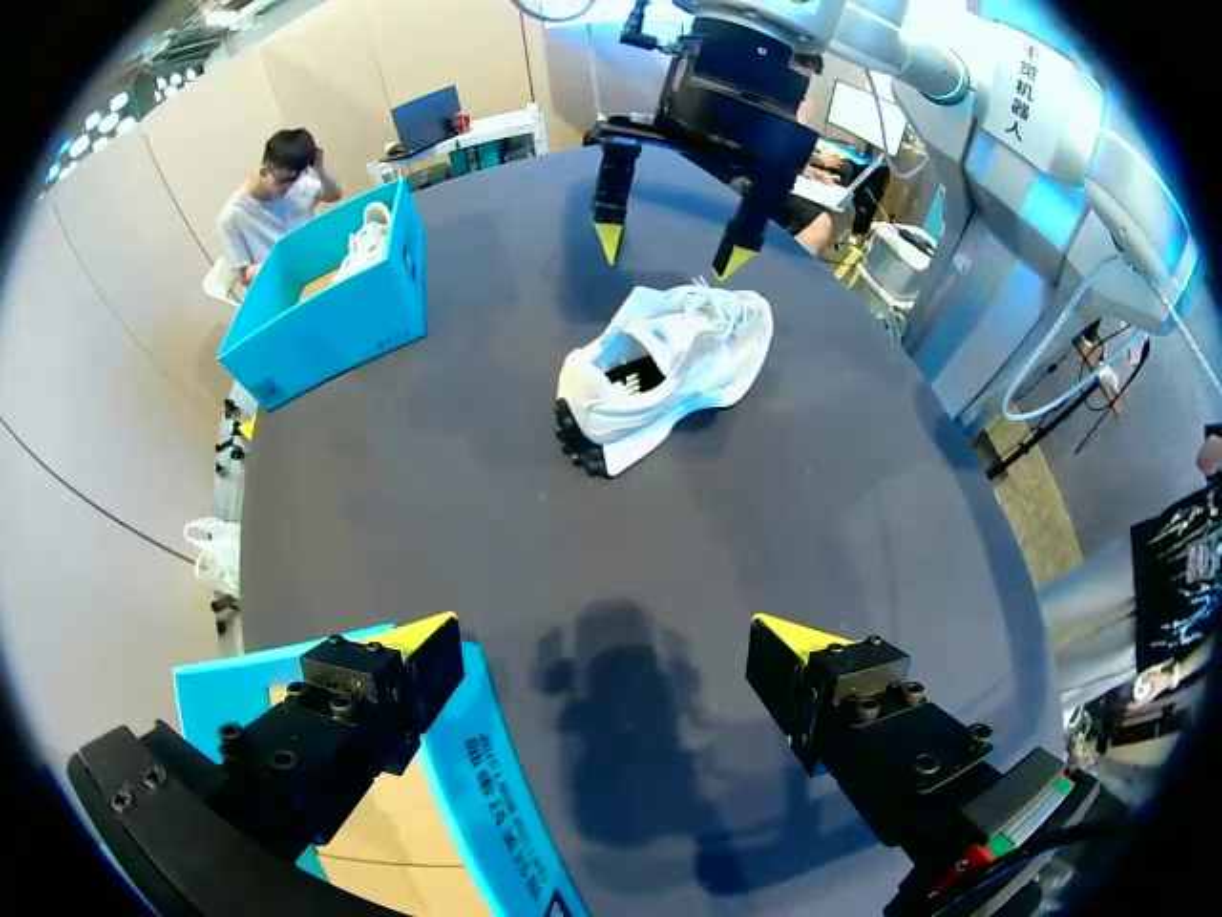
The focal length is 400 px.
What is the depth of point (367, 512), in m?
0.386
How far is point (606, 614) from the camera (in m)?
0.333
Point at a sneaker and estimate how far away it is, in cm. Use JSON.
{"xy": [659, 362], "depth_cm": 34.0}
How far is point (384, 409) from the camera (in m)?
0.450
